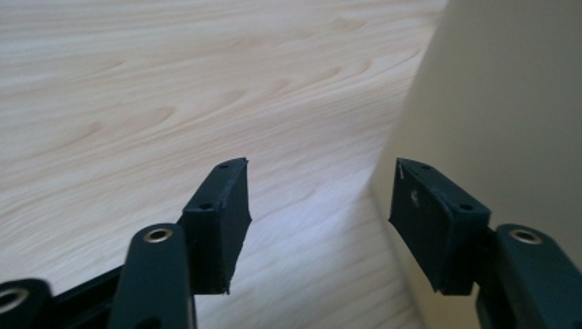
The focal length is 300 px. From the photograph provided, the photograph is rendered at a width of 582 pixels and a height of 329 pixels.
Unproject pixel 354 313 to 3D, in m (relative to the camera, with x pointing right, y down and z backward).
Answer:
(0.027, 0.063, -0.126)

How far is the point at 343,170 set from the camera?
17.6 cm

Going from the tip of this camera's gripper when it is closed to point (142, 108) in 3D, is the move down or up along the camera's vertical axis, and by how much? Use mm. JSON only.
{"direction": "up", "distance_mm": 43}

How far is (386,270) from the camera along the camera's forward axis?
139mm

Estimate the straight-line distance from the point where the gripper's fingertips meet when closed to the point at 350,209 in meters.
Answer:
0.053

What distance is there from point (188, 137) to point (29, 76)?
117mm

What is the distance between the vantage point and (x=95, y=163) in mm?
156

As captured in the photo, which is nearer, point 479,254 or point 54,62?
point 479,254

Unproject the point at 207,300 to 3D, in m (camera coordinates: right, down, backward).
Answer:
(-0.034, 0.055, -0.121)

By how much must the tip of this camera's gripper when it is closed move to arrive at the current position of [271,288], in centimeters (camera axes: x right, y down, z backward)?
(-1.8, 4.5, -1.4)

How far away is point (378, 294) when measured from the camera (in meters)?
0.132

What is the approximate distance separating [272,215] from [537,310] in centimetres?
11.4

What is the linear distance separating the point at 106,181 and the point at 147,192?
0.073ft

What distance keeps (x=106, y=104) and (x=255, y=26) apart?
0.493 feet

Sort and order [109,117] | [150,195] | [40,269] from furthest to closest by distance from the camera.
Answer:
[109,117], [150,195], [40,269]

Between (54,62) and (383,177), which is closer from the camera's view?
(383,177)

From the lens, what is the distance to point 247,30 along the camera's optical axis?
0.870 feet

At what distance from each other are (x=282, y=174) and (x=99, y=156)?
0.099 metres

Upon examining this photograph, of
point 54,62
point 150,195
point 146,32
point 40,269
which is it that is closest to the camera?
point 40,269

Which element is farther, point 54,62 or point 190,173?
point 54,62

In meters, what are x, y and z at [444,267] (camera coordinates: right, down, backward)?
(0.037, 0.025, -0.072)

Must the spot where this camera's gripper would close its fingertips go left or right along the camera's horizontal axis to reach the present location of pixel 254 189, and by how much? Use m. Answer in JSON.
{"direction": "left", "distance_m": 0.029}

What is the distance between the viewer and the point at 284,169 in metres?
0.170

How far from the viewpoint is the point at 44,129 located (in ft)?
0.543

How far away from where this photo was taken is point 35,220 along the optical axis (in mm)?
133

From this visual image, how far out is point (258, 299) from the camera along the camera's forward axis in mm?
124

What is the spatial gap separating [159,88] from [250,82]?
0.062 metres
